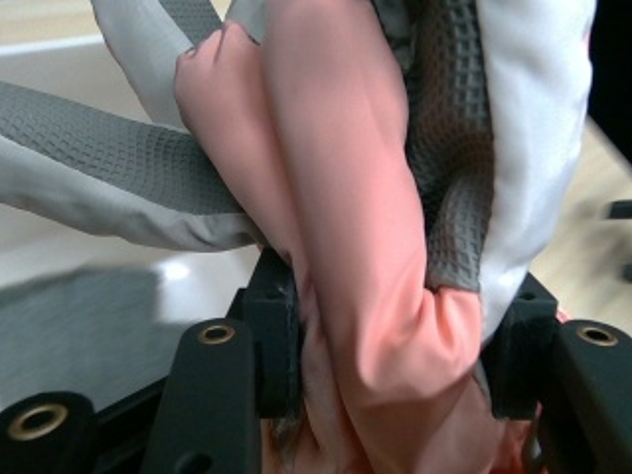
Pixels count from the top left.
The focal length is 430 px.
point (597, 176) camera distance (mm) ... 533
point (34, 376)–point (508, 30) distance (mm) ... 283
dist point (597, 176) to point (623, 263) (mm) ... 124
